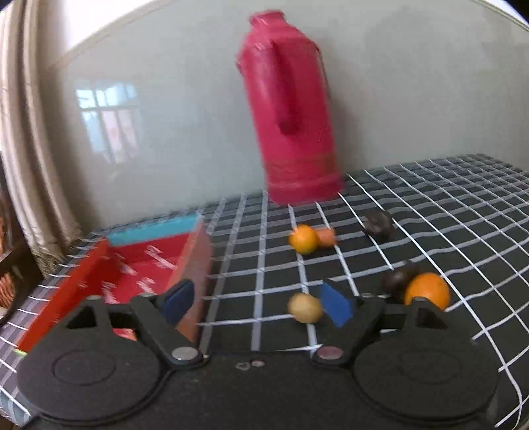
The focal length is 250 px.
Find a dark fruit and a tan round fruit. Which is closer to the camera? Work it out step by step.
Dark fruit: pixel (379, 223), depth ≈ 27.6 cm
Tan round fruit: pixel (304, 308), depth ≈ 18.6 cm
Depths: 18.6 < 27.6
Closer to the camera: tan round fruit
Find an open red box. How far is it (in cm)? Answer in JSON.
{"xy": [195, 265], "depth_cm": 25.0}
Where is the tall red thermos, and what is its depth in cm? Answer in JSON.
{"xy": [291, 109], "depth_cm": 35.4}
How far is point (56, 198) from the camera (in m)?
0.51
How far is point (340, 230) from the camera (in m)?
0.32
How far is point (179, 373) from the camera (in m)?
0.05
